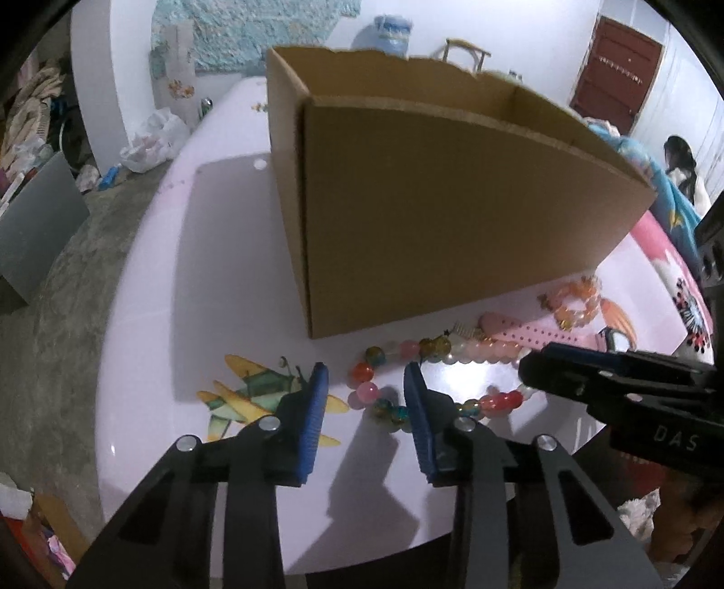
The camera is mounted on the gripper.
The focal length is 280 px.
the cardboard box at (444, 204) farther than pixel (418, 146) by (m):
0.021
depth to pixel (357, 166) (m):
0.064
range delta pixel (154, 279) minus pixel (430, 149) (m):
0.077
